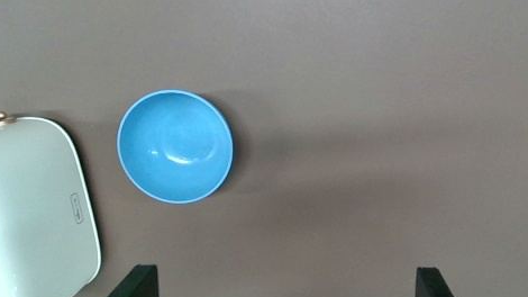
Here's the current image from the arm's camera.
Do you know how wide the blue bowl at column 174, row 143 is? 13.3 cm
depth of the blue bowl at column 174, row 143 54.4 cm
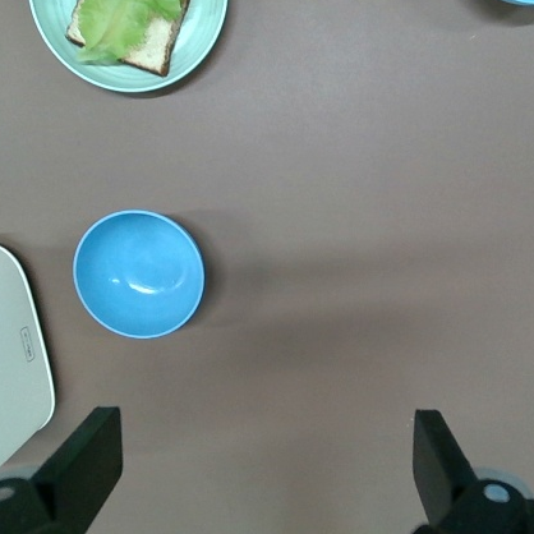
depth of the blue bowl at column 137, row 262 54.5 cm
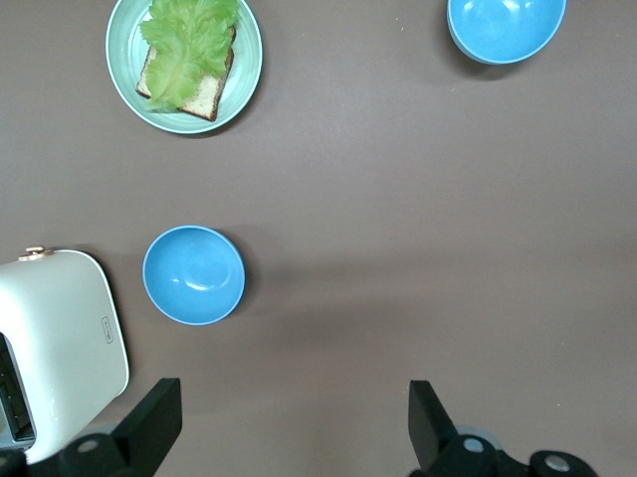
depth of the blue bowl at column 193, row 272 54.6 cm
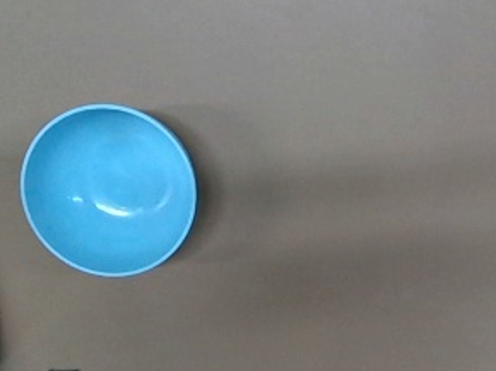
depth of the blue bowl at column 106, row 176 54.4 cm
